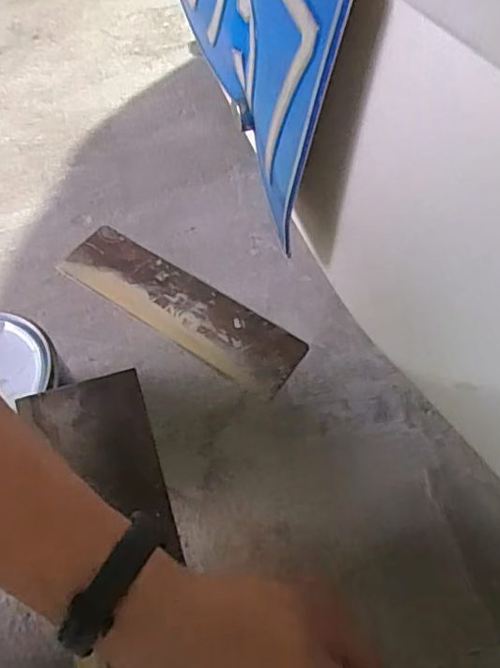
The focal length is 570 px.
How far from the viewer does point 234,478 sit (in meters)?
0.607

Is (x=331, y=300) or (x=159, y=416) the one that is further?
(x=331, y=300)

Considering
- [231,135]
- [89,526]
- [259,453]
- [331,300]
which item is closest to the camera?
[89,526]

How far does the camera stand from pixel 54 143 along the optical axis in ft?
2.837

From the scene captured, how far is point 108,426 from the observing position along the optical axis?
0.495 m

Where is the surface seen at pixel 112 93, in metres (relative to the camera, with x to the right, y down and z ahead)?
(-0.229, -0.407, 0.928)

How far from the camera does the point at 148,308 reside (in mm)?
711

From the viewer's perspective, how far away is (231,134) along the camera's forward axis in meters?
0.849

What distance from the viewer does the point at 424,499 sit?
584mm

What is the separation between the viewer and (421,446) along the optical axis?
2.012ft

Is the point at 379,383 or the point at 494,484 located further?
the point at 379,383

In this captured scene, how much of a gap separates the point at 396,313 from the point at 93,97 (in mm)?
813

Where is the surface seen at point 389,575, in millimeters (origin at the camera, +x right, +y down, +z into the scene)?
(131, 220, 557)

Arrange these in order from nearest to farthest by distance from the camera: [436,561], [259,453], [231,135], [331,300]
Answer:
[436,561] < [259,453] < [331,300] < [231,135]

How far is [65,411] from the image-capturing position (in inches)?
19.10

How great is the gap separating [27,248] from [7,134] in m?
0.251

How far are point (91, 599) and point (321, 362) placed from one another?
43.6 cm

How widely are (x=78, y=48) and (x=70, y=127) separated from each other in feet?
0.753

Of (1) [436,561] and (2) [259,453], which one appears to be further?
(2) [259,453]

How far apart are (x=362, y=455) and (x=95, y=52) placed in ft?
2.743

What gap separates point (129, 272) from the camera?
739 mm

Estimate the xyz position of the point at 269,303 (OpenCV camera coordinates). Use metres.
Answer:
(0.025, -0.042, 0.710)

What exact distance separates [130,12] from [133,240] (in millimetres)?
557
